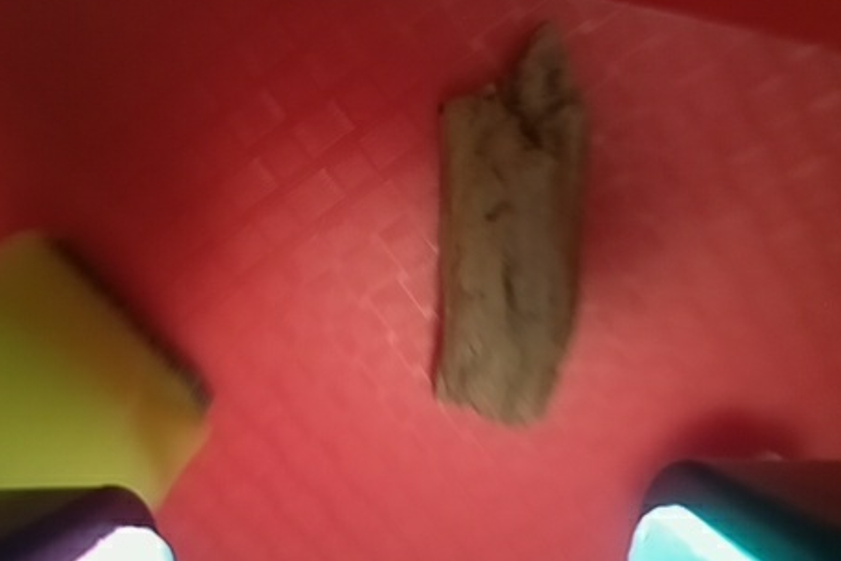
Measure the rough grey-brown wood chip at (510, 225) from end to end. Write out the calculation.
Real size ≈ 6.0 cm
Opposite edges: (503, 423), (516, 58)
Size in pixels = √((516 - 503)² + (423 - 58)²) = 365 px
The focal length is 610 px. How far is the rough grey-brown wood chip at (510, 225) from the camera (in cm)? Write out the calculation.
Depth = focal length × real size / size in pixels = 610 × 6.0 / 365 = 10.0 cm
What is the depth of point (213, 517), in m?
0.13
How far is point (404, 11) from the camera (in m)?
0.10
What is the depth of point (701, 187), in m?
0.10
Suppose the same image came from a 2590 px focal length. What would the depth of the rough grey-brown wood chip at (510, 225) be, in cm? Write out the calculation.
Depth = focal length × real size / size in pixels = 2590 × 6.0 / 365 = 42.6 cm
